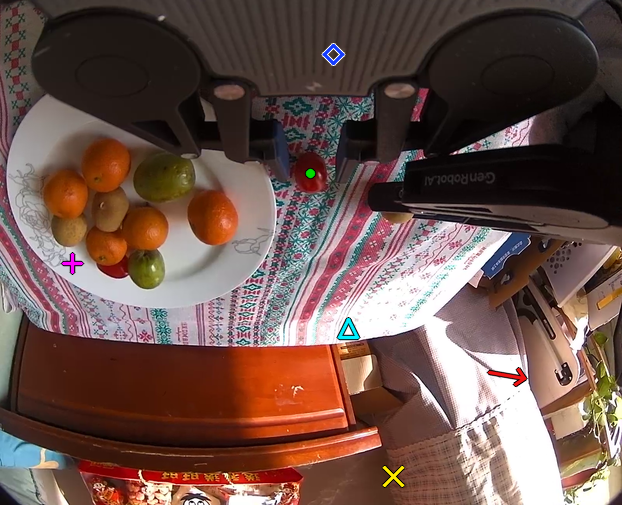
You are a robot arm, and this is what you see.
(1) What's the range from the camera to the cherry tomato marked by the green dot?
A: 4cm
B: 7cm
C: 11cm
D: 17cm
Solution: D
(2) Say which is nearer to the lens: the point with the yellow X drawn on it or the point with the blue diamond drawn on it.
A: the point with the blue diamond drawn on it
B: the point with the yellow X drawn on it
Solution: A
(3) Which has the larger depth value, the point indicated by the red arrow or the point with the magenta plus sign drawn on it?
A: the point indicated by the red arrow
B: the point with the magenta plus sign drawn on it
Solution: A
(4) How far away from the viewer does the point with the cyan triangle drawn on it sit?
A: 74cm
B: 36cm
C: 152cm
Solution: B
